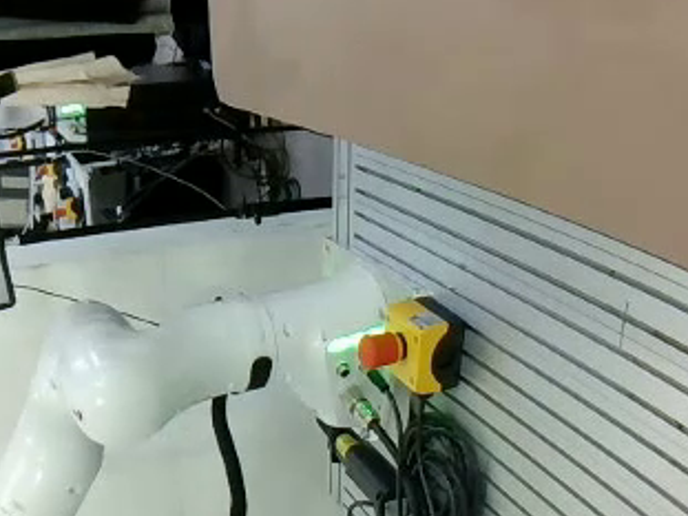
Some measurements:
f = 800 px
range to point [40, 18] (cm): 189
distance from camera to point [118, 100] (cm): 206
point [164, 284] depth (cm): 122
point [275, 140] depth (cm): 328
